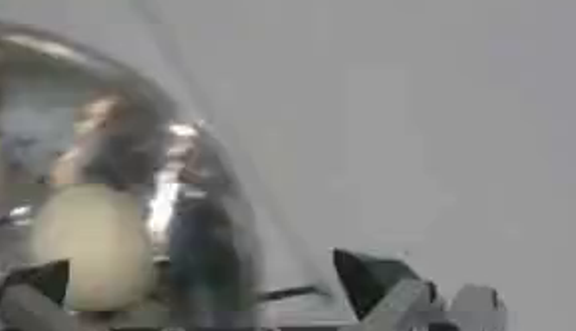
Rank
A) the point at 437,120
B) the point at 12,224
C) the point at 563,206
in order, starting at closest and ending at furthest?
the point at 12,224 → the point at 563,206 → the point at 437,120

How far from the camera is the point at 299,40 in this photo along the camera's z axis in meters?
0.62

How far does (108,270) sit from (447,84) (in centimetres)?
28.6

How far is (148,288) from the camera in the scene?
0.39 metres

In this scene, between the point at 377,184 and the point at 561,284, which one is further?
the point at 377,184

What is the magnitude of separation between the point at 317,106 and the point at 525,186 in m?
0.20

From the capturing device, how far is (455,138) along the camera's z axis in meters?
0.51

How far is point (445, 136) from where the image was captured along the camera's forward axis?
0.51 m

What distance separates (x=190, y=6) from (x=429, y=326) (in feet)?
2.20

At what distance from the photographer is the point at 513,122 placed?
0.47 meters

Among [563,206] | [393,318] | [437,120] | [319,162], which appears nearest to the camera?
[393,318]

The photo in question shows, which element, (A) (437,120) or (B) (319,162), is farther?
(B) (319,162)

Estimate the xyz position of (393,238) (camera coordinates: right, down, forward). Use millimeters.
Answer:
(85, 59, 570)

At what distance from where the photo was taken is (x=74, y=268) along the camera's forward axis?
1.154 feet

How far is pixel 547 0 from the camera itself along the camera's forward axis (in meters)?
0.44

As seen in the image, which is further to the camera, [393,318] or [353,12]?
[353,12]

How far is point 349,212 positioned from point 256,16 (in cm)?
21.9

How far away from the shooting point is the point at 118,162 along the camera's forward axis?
413 mm

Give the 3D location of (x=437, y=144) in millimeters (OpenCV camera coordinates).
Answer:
(110, -17, 520)

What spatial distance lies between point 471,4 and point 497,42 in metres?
0.03

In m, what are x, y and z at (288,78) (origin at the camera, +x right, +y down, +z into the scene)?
(-0.002, -0.085, 0.641)

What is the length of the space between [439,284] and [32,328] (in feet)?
1.48

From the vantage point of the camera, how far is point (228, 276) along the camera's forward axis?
36.0 cm
